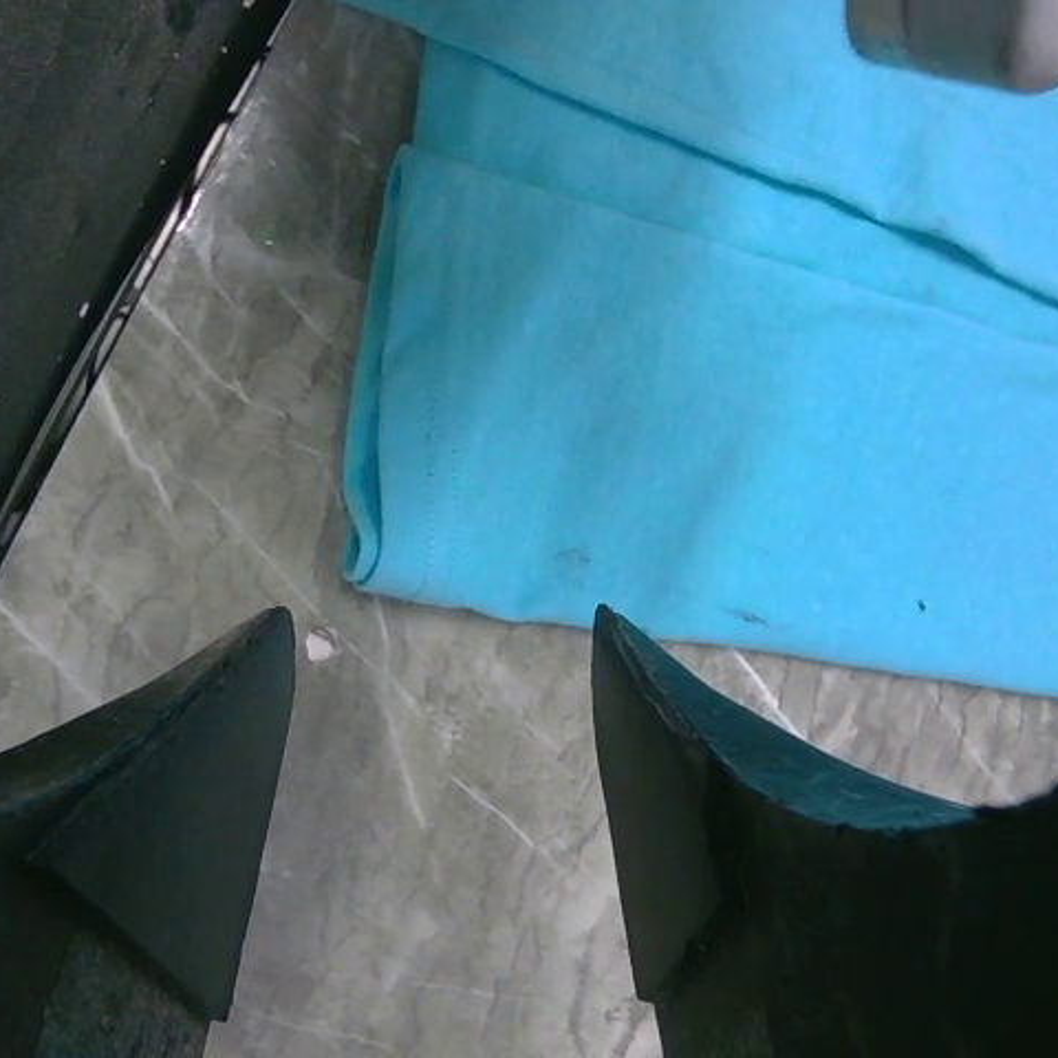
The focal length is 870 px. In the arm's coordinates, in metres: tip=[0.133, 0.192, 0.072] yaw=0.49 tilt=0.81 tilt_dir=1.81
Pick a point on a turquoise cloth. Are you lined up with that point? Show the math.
Turquoise cloth: at (763, 329)
Where the gripper would land if lowered straight down: (390, 581)
Offset right in the image ≈ 0.101 m
Offset up in the image ≈ 0.063 m
Image right, in the arm's axes = (cos(yaw), sin(yaw)) = (cos(0.49), sin(0.49)) = (0.882, 0.471)
Image up, in the arm's axes = (-sin(yaw), cos(yaw)) = (-0.471, 0.882)
Move = offset right × image right + offset up × image up = 0.101 × (0.882, 0.471) + 0.063 × (-0.471, 0.882) = (0.059, 0.103) m
New position = tip + move = (0.133, 0.192) + (0.059, 0.103) = (0.192, 0.295) m
Length of the move = √(0.059² + 0.103²) = 0.119 m
Lined up (within 0.02 m)? 0.119 ≥ 0.02, so no
